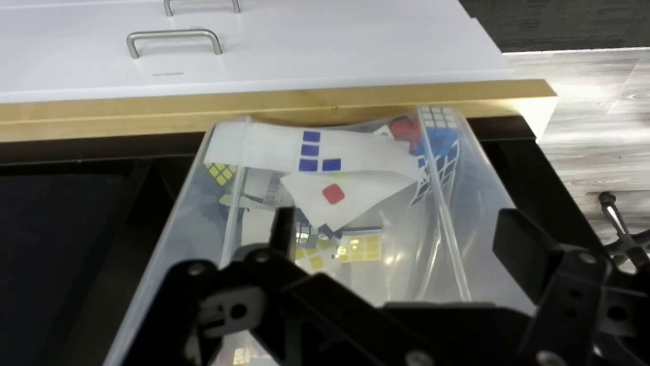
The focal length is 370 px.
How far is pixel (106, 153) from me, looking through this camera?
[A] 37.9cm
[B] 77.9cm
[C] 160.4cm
A
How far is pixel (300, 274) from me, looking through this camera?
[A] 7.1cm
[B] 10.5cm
B
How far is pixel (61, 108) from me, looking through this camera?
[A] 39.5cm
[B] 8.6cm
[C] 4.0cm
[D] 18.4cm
A
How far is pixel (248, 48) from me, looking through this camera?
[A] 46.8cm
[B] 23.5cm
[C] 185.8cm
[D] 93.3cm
A
